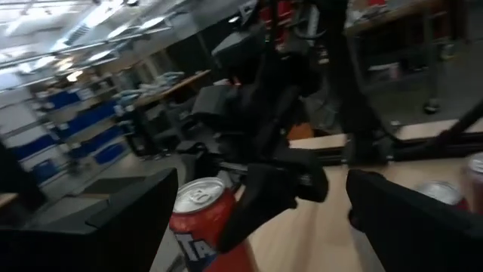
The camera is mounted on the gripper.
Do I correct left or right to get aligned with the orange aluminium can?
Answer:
left
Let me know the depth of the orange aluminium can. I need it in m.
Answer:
0.210 meters
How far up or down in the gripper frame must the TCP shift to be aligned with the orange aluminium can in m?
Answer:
down 0.068 meters
